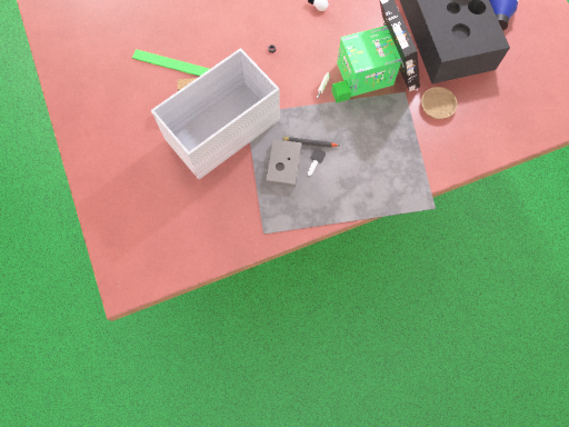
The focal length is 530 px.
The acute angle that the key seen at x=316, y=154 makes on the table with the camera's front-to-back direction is 26°.
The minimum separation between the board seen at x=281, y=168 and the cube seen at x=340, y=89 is 10cm.
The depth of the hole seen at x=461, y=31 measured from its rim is 1cm.
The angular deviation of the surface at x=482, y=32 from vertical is 90°.
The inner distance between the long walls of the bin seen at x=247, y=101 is 9cm.
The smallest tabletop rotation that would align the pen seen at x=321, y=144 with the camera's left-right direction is 7°.
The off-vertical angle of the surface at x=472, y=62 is 0°.
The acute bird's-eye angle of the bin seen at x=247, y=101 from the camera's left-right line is 40°.
